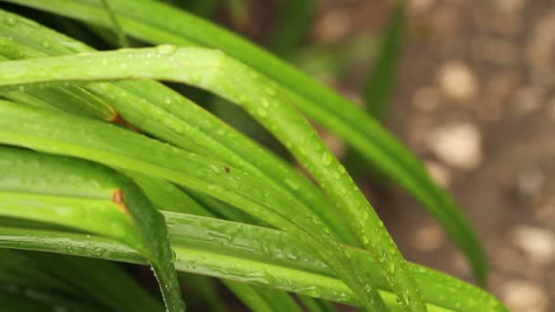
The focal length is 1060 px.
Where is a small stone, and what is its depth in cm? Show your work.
Pixel: (457, 145)
Opposite edges: (429, 135), (481, 153)
Span in pixels = √((481 − 429)² + (153 − 135)²) = 55 px
Real span ≈ 2.6 cm
Depth = focal length × real span ÷ span in pixels = 1060 × 2.6 ÷ 55 = 50.1 cm
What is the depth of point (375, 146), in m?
0.323
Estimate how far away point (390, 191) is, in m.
0.482
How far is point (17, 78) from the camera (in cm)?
25.4
